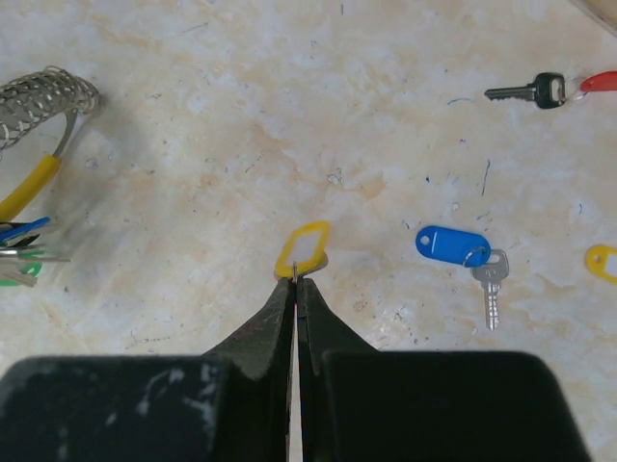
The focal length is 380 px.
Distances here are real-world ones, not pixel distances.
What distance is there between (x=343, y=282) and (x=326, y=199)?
57 mm

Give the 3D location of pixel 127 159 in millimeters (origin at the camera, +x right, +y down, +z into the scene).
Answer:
(-126, -52, 263)

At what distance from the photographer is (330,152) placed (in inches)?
10.14

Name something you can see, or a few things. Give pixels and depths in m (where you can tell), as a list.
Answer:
- yellow plastic tag (303, 247)
- blue-tagged key (452, 243): 0.247 m
- red-tagged key (540, 90): 0.251 m

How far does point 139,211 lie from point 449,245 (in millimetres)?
212

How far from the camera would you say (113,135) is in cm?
26.4

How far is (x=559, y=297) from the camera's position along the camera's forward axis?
0.816ft

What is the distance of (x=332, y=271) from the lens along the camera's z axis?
0.836ft

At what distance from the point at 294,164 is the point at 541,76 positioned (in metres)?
0.177

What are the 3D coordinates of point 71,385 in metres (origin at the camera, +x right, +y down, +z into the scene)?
(-0.020, 0.013, 0.032)

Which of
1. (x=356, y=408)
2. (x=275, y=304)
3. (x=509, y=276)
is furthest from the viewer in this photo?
(x=509, y=276)

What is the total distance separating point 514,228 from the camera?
251mm

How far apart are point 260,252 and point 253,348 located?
180mm

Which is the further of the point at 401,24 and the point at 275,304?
the point at 401,24

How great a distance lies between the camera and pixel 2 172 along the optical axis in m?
0.266

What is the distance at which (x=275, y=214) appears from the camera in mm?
258

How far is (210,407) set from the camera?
0.031 meters
